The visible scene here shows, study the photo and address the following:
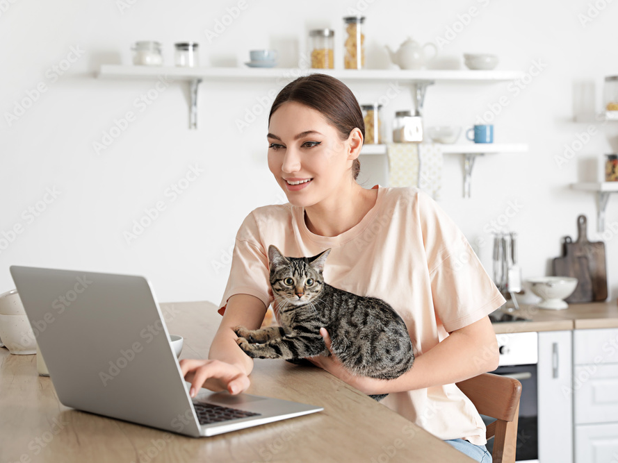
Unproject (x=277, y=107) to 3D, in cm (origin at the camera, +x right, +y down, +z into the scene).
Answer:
(-7, -27, 140)

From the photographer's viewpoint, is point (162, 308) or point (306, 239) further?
point (162, 308)

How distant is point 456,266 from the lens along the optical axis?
131 centimetres

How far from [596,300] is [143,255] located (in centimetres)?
225

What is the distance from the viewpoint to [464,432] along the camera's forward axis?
128 cm

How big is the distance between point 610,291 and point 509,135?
98 centimetres

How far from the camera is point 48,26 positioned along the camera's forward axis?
9.09 ft

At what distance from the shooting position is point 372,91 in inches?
122

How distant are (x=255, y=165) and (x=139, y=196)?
546 mm

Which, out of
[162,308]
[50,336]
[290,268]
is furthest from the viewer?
[162,308]

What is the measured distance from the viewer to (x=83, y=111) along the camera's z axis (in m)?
2.82

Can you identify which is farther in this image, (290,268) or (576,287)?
(576,287)

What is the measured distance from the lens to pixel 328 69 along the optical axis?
2855 millimetres

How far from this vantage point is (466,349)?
4.13ft

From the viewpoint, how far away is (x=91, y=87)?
9.28ft

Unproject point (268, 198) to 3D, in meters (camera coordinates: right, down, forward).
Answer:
(-0.19, -0.15, 3.02)

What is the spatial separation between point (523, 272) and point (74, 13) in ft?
8.07

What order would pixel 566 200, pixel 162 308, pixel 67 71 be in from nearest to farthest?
pixel 162 308, pixel 67 71, pixel 566 200

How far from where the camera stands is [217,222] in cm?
299

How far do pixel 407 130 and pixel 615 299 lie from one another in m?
1.45

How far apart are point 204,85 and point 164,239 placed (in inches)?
28.9

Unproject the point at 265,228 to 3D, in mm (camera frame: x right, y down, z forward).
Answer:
(-101, -8, 1480)
